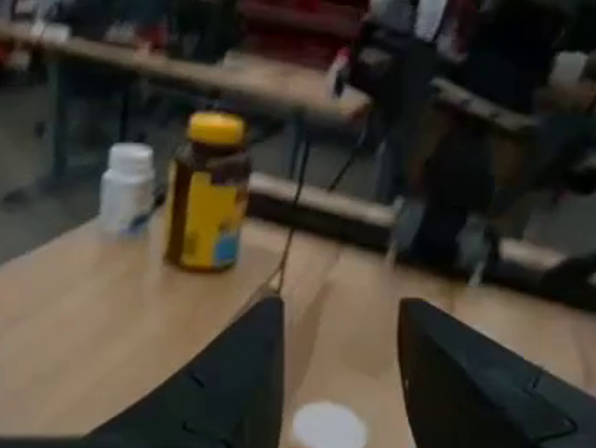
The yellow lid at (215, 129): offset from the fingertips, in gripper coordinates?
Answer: Left by 8.2 centimeters / down by 3.8 centimeters / forward by 41.1 centimeters.
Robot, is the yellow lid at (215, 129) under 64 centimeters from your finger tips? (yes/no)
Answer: Yes.
